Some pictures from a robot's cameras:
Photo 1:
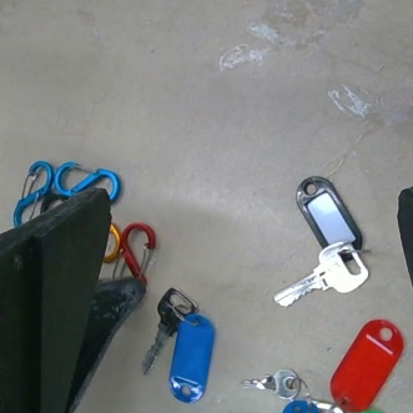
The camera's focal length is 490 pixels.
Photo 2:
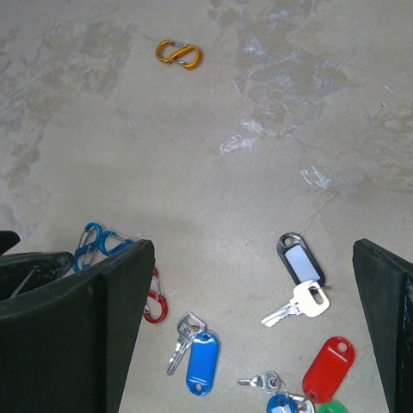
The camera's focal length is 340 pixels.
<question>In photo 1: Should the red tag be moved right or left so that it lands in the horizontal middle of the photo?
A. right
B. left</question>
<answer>B</answer>
